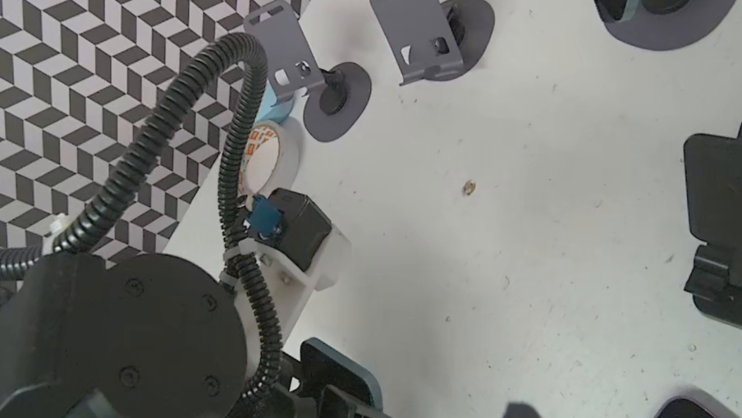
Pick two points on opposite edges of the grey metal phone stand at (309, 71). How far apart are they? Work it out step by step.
Real size ≈ 13.8 cm
Edges: (255, 10), (354, 121)
Size in pixels = √((354 − 255)² + (121 − 10)²) = 149 px
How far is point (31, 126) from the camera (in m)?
0.58
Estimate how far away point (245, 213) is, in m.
0.27
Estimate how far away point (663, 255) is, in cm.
32.5
